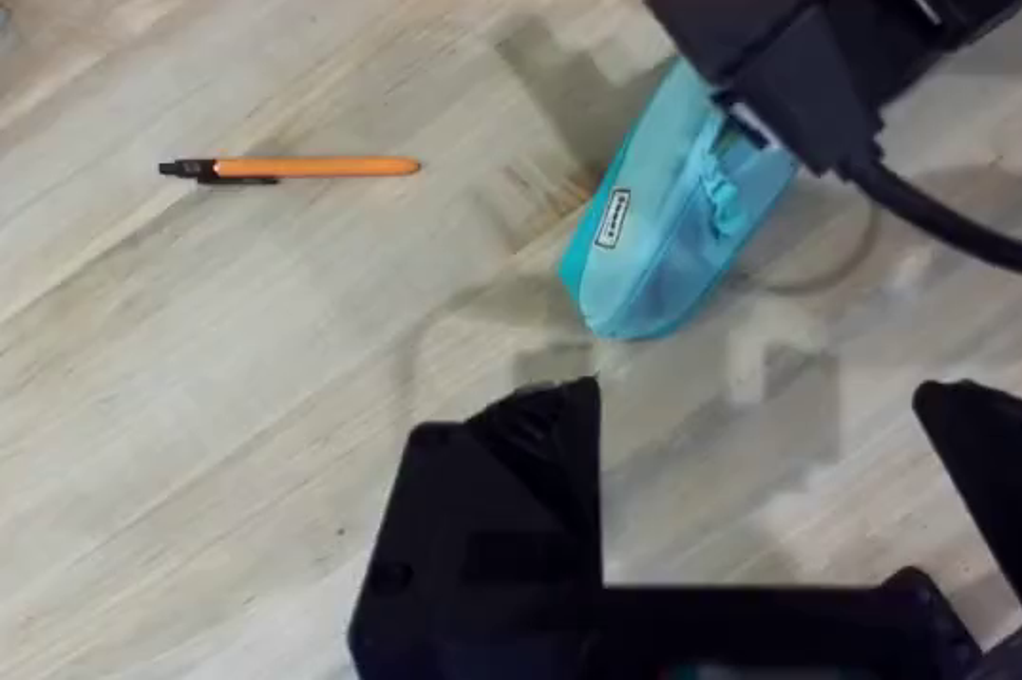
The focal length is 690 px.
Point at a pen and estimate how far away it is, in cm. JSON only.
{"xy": [217, 170], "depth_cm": 39.2}
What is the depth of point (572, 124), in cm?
40.6
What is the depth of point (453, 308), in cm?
40.5
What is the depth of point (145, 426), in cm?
40.1
